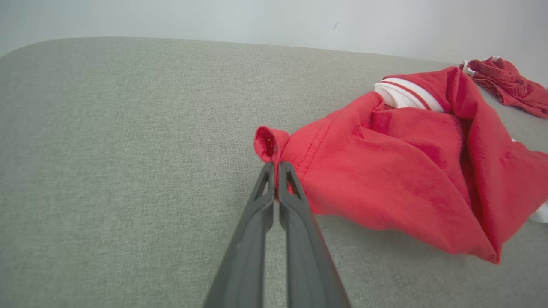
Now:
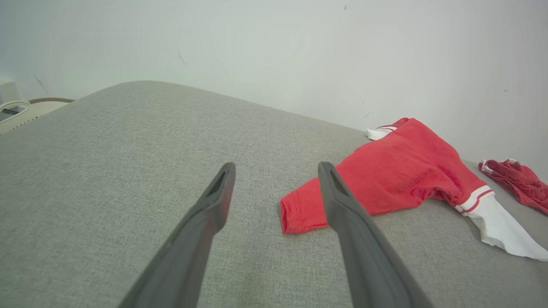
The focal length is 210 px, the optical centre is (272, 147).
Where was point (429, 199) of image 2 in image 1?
hidden
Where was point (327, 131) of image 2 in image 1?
[294, 62]
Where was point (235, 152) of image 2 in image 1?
[181, 129]
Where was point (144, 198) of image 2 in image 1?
[72, 241]
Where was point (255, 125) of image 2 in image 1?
[201, 78]
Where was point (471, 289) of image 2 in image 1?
hidden
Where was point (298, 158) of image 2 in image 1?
[267, 115]
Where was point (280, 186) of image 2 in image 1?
[252, 163]
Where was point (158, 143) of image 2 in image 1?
[68, 146]
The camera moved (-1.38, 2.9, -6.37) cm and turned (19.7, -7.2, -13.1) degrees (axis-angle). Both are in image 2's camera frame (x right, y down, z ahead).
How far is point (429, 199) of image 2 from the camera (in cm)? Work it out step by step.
Match in image 1: hidden, so can't triangulate
Estimated depth ≈ 27.8 cm
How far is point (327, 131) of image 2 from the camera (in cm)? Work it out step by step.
Match in image 1: (294, 62)
Lens distortion: small
Corrected for the turn = (294, 62) rotated by (-19.7, 7.2, 13.1) degrees = (329, 147)
Disparity in y = 147 − 131 = 16 px
Pixels from centre = 147 − 147 = 0 px
Depth = (focal length × move down − pixels from centre × move ahead) ÷ disparity = (210 × 2.9 − 0 × (-6.37)) ÷ 16 = (609 − 0) ÷ 16 = 609 ÷ 16 = 38.1 cm
